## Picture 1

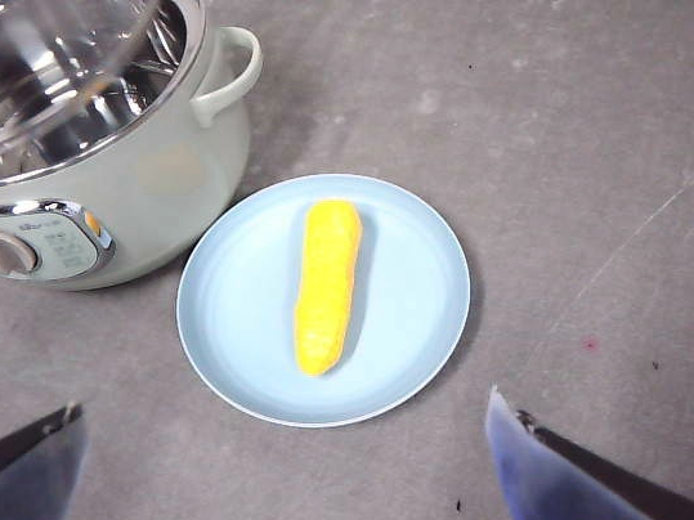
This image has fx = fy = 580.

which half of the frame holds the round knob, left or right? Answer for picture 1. Left.
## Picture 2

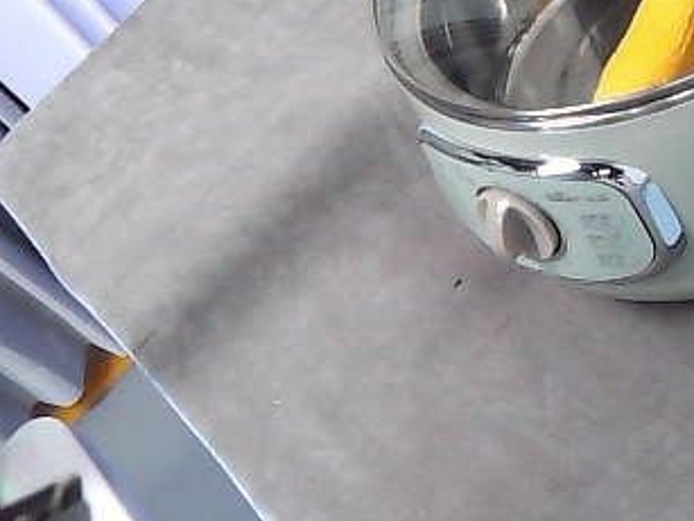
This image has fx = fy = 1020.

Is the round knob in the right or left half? Right.
